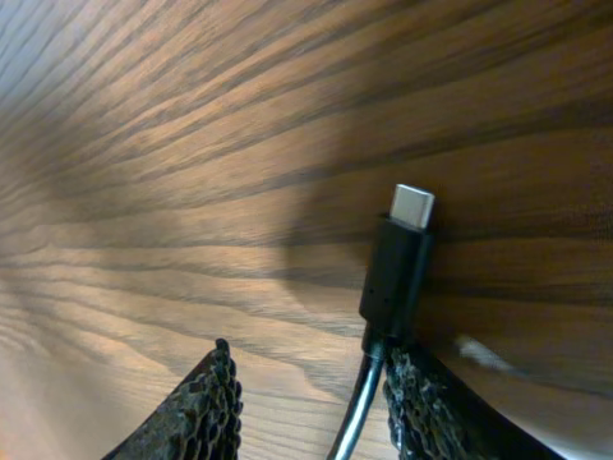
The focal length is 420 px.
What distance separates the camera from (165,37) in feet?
0.358

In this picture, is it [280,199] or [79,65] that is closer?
[280,199]

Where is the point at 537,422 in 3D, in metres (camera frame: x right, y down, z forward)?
(0.045, 0.038, 0.082)

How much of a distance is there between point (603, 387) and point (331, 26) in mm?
82

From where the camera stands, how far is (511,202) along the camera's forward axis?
0.071 meters

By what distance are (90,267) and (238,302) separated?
9.9 centimetres

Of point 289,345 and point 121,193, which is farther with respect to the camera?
point 121,193

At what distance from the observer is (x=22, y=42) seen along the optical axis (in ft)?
0.516

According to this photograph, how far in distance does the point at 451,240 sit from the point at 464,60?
3.2 centimetres

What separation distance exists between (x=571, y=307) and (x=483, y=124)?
0.114ft

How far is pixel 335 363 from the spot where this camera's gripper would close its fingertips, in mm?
19

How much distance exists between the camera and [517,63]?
0.211 feet

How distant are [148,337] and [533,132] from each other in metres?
0.163

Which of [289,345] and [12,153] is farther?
[12,153]

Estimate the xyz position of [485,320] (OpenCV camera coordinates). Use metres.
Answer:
(0.035, 0.018, 0.081)

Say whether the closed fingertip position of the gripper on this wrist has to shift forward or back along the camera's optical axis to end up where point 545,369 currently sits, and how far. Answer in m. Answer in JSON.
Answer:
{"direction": "back", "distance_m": 0.018}

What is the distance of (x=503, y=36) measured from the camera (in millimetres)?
64

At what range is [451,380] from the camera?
72 millimetres

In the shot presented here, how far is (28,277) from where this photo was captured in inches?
9.90

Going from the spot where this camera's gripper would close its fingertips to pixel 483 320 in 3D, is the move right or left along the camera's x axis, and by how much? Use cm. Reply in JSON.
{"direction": "right", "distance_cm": 3.6}

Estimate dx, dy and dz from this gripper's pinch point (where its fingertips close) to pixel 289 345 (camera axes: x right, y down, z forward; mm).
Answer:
(-3, -1, 25)

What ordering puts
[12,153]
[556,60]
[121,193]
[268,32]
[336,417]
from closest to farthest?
[556,60] < [268,32] < [336,417] < [121,193] < [12,153]

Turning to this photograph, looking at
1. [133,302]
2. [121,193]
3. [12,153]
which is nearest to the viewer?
[121,193]

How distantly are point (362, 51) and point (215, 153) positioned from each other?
5.1cm

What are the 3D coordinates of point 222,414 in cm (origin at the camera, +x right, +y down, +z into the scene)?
(-1.8, 4.0, 9.0)

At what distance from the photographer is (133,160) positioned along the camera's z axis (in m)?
0.137

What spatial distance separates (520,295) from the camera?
2.98 inches
